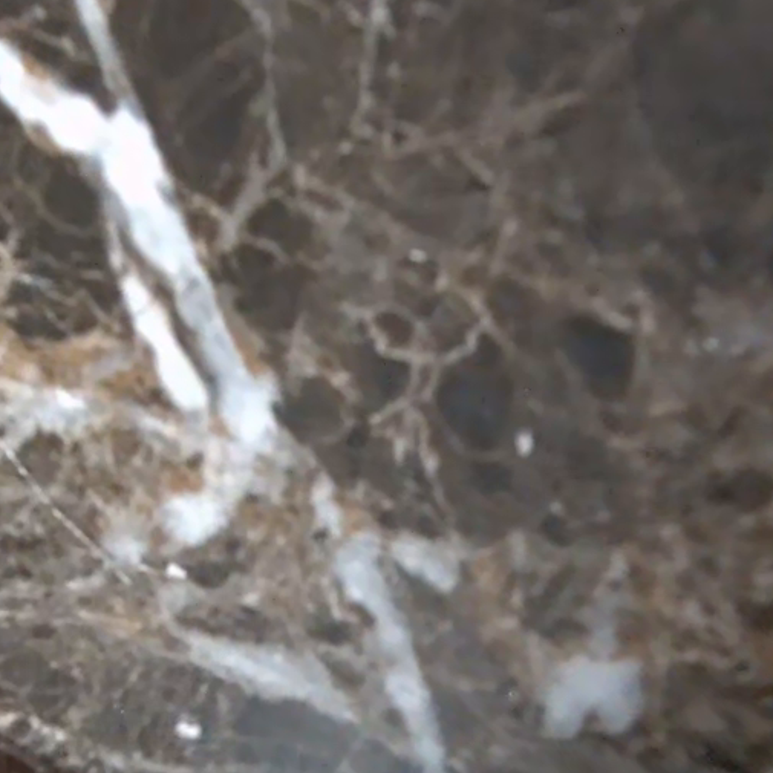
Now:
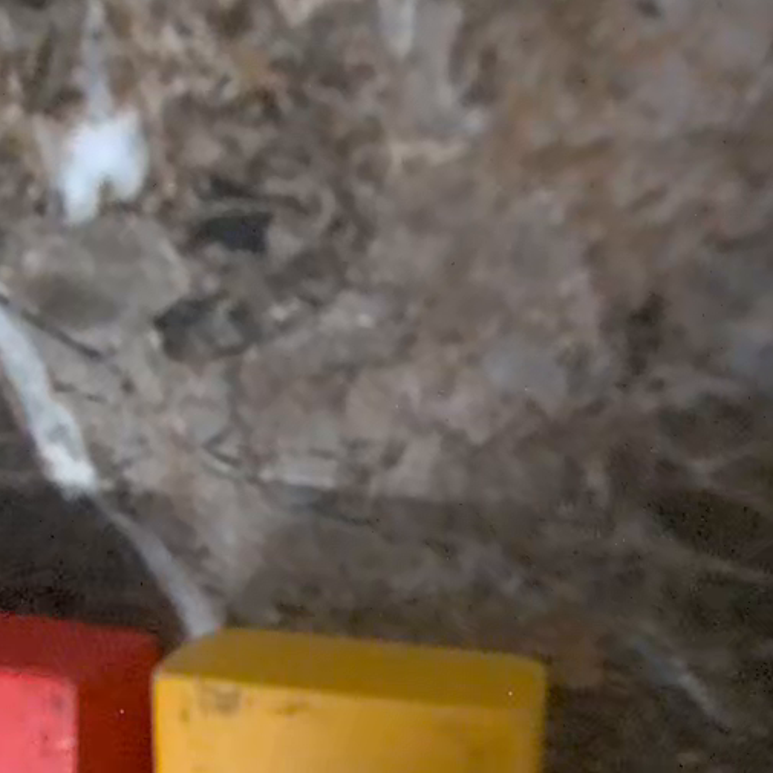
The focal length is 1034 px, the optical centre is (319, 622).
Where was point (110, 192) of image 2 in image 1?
[595, 722]
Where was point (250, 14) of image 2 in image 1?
out of view
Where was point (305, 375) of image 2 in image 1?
out of view
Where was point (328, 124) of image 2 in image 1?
out of view
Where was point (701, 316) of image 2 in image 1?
out of view
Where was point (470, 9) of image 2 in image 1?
out of view
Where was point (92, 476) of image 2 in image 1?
out of view
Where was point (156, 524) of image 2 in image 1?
out of view
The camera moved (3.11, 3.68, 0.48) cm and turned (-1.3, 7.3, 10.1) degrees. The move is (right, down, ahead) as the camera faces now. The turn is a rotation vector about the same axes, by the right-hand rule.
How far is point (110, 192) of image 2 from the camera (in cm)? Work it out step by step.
Match in image 1: (595, 722)
Lens distortion: small, but non-square pixels can throw off triangulation
Depth by eye ≈ 8.8 cm
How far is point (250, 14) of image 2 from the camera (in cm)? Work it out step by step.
Match in image 1: out of view, so can't triangulate
Depth by eye ≈ 8.1 cm
